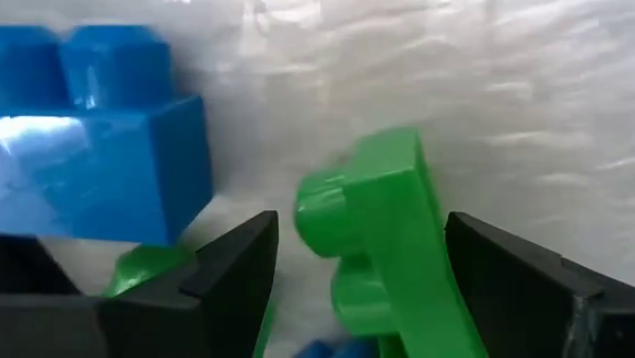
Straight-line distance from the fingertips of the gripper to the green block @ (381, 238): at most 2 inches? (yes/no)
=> Yes
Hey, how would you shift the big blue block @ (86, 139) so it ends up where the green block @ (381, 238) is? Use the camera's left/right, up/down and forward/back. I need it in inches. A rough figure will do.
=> 3 inches right, 1 inch down and 0 inches back
